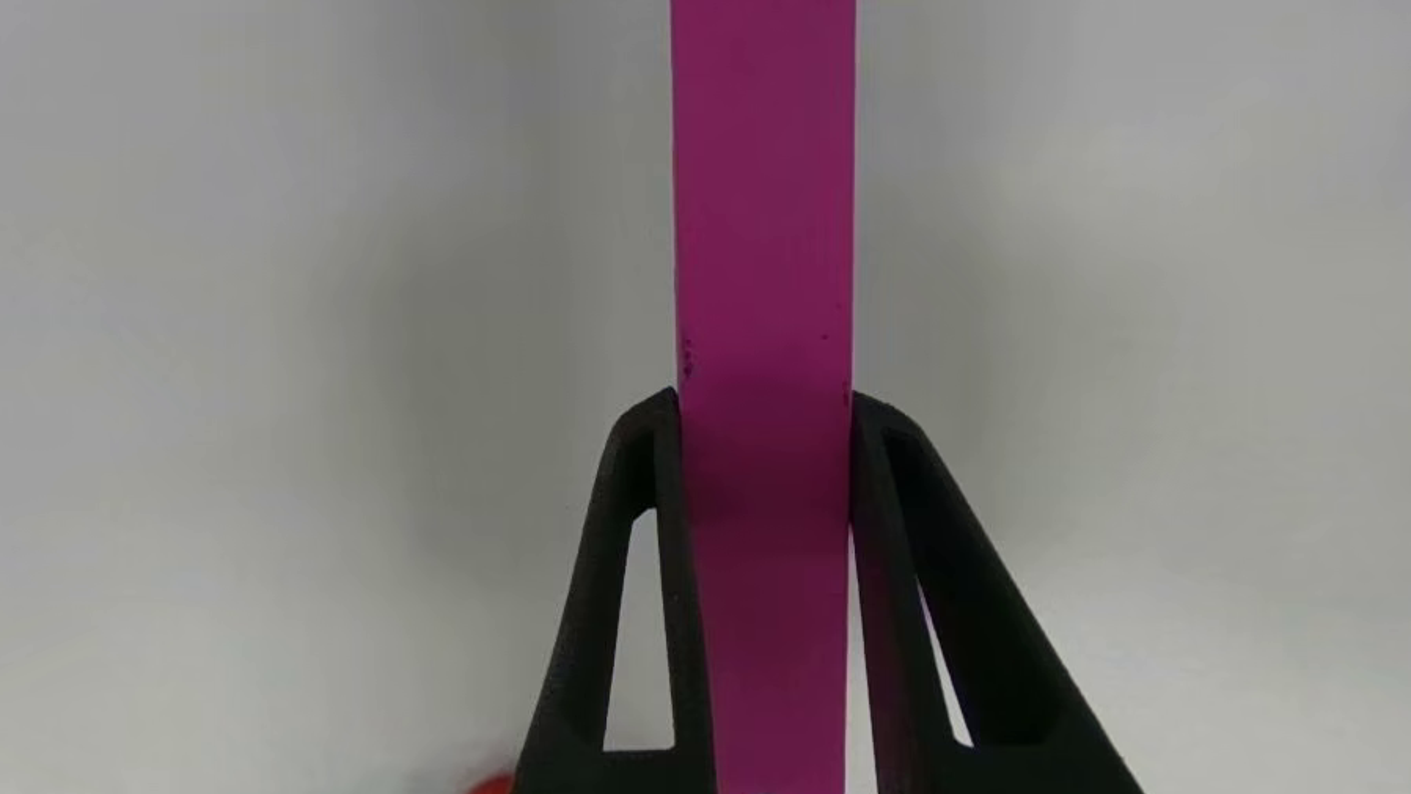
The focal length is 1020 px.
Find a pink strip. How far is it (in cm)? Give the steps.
Position in the image: (765, 228)
Edges: (679, 401), (852, 401)
Apparent span = 852 - 679 = 173 px
Real span: about 2.0 cm
Distance from the camera = focal length * real span / apparent span = 1020 * 2.0 / 173 = 11.8 cm
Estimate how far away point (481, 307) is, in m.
0.163
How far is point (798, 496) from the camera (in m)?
0.122
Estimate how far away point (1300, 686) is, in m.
0.173
